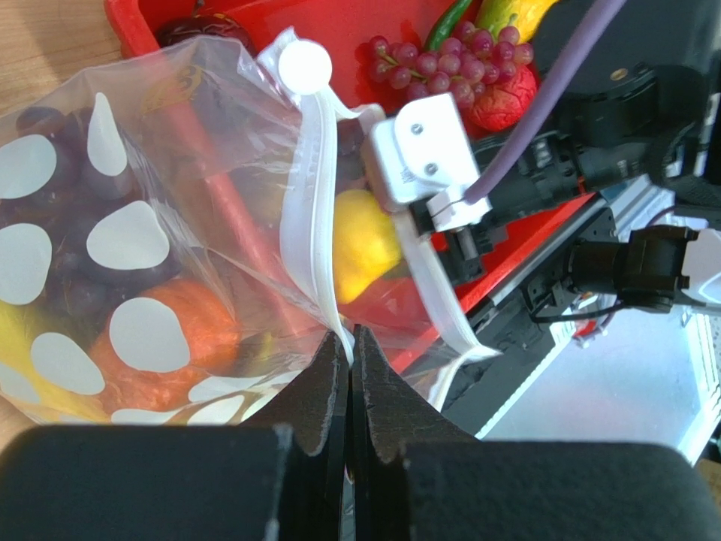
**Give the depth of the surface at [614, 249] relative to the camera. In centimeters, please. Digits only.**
55.3

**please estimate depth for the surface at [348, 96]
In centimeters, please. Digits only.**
40.1

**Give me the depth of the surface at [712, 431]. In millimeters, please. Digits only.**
934

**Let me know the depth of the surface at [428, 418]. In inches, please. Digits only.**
3.2

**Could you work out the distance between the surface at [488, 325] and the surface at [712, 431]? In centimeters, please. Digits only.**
71.7

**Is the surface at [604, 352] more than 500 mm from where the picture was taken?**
yes

